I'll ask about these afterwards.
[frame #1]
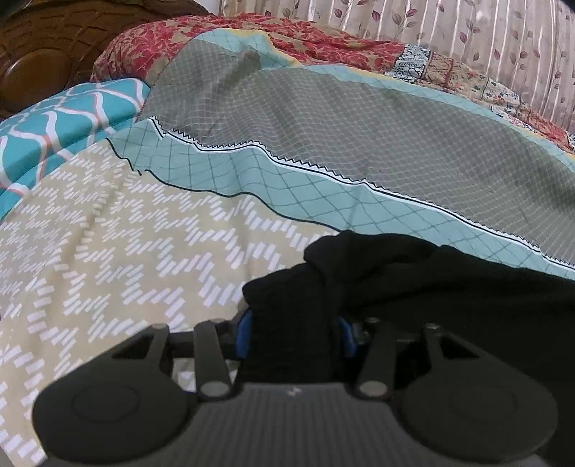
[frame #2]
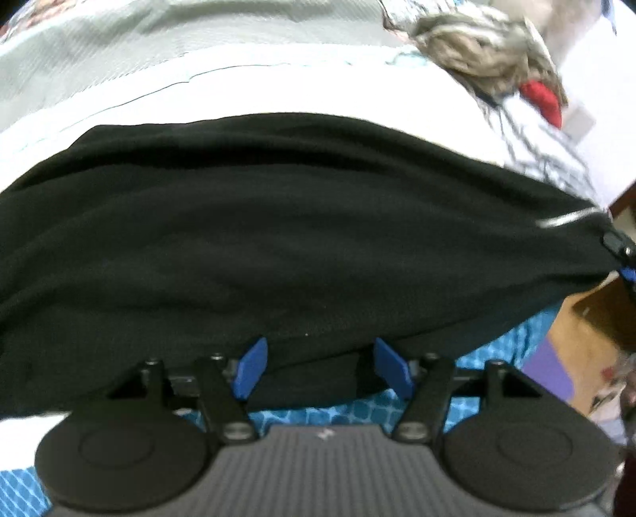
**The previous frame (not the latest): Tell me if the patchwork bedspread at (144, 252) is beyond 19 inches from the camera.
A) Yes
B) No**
B

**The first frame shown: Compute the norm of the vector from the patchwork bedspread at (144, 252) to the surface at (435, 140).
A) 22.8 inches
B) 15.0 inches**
B

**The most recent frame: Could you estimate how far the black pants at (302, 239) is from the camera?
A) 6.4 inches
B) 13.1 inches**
A

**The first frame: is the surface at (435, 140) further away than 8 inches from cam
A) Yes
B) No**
A

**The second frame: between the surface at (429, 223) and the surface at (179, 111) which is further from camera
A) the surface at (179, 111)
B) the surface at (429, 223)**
A

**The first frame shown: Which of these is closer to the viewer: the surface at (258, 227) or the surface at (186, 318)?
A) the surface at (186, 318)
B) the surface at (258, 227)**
A

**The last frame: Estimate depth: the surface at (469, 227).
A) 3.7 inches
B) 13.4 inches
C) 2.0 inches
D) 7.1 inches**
D

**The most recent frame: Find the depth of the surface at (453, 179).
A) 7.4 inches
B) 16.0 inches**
A

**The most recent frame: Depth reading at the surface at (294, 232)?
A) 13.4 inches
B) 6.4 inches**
B

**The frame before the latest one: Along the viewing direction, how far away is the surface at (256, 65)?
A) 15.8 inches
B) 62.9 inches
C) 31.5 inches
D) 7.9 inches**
A

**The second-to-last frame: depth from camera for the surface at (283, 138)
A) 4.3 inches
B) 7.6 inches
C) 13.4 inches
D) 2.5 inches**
C

